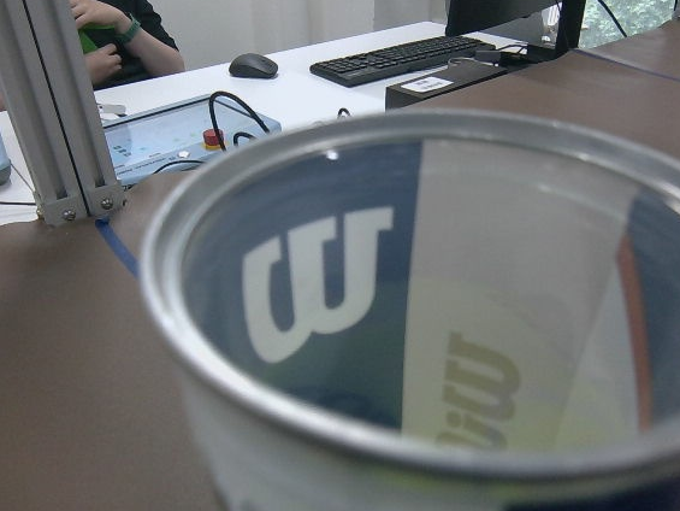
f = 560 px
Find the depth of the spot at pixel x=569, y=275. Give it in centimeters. Around 16.1 centimeters
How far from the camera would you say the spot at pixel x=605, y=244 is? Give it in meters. Around 0.155 meters
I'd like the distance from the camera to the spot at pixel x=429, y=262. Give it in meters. Around 0.166 meters
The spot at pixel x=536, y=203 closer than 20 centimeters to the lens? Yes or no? Yes
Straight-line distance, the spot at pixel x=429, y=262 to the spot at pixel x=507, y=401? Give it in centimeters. Around 4.9 centimeters
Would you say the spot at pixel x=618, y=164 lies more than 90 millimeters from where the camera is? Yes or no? Yes
